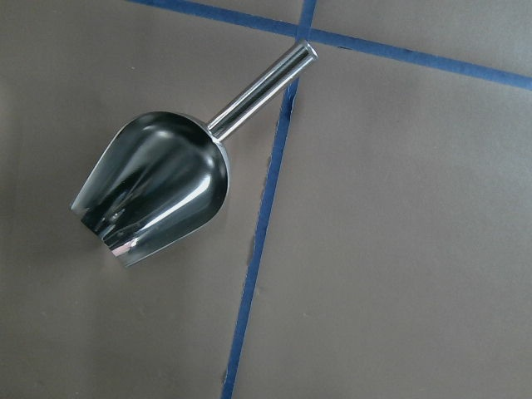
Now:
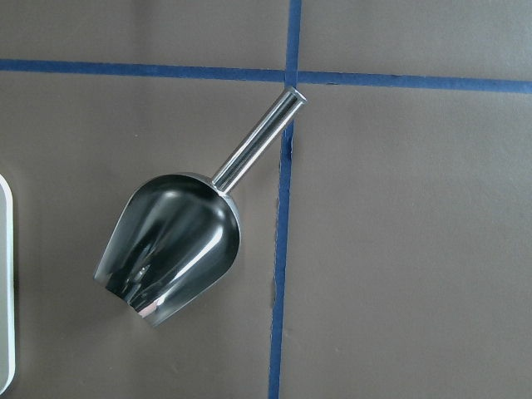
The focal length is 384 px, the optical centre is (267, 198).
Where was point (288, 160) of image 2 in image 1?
[287, 119]
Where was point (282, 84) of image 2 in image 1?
[292, 39]
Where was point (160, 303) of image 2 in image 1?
[134, 245]
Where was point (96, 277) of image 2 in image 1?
[73, 208]
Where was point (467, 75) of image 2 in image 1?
[478, 62]
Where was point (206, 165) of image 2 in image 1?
[203, 109]
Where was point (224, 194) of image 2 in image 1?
[218, 141]
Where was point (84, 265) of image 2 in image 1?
[61, 195]
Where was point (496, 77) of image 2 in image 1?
[506, 69]
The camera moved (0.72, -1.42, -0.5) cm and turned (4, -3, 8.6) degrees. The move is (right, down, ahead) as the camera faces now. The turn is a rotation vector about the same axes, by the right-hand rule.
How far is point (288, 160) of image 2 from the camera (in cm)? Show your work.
Same point in image 1: (287, 119)
Lens distortion: small
With the camera's turn undone = (287, 119) rotated by (-4, 3, -8.6) degrees = (297, 143)
Parallax in y = 143 − 160 = -17 px
Pixels from centre = 143 − 198 = -55 px
Depth = (focal length × move down − pixels from centre × move ahead) ÷ parallax = (384 × (-1.42) − (-55) × (-0.5)) ÷ (-17) = (-545.28 − 27.5) ÷ (-17) = -572.78 ÷ (-17) = 33.7 cm
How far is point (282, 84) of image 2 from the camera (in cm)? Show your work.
Same point in image 1: (292, 39)
Lens distortion: small
With the camera's turn undone = (292, 39) rotated by (-4, 3, -8.6) degrees = (290, 66)
Parallax in y = 66 − 84 = -18 px
Pixels from centre = 66 − 198 = -132 px
Depth = (focal length × move down − pixels from centre × move ahead) ÷ parallax = (384 × (-1.42) − (-132) × (-0.5)) ÷ (-18) = (-545.28 − 66) ÷ (-18) = -611.28 ÷ (-18) = 34.0 cm
